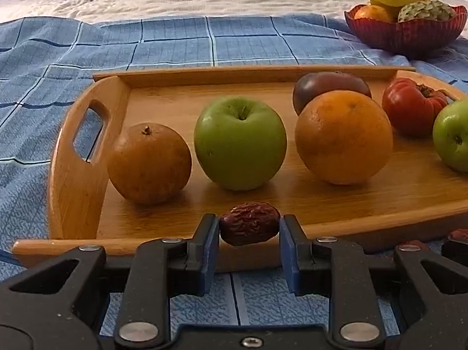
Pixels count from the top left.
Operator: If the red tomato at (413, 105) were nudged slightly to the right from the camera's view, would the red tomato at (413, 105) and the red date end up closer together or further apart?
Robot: Further apart.
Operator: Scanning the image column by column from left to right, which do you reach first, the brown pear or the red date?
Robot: The brown pear.
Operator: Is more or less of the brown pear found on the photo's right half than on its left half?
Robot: Less.
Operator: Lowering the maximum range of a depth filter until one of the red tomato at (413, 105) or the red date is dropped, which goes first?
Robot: The red tomato.
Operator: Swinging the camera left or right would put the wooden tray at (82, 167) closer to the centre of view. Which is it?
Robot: Left.
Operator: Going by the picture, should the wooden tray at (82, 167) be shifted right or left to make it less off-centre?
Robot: Right.
